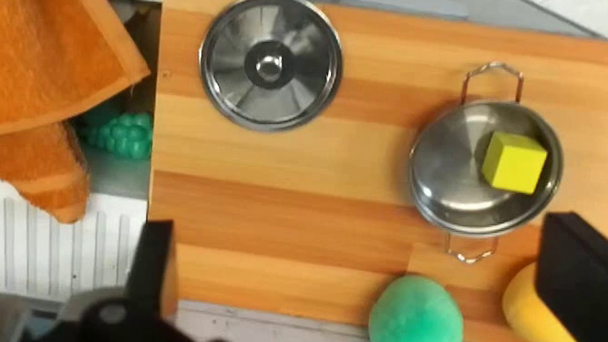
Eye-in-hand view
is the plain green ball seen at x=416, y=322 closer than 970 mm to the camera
yes

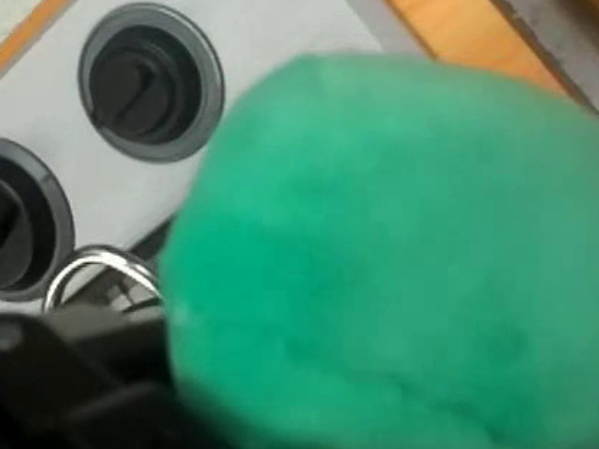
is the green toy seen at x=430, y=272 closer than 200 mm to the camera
yes

